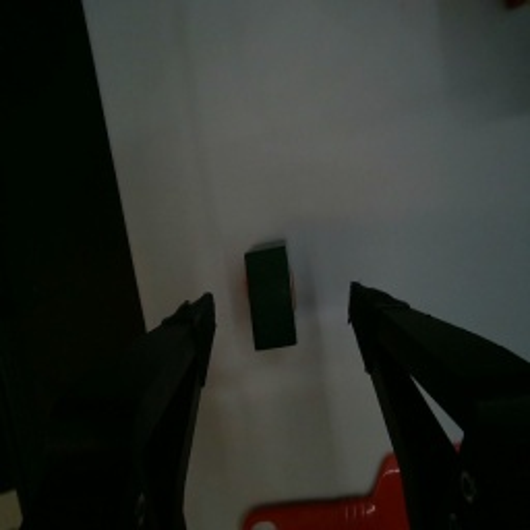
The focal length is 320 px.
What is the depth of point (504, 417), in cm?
7.1
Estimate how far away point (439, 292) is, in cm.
17.9
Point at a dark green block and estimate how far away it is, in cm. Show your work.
Location: (270, 299)
Edge pixels: (250, 298), (293, 292)
Apparent span = √((293 - 250)² + (298 - 292)²) = 43 px
Real span ≈ 2.2 cm
Distance from the camera = focal length × real span / apparent span = 320 × 2.2 / 43 = 16.4 cm
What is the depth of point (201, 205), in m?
0.183
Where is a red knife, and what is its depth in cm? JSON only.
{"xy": [344, 506], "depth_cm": 19.3}
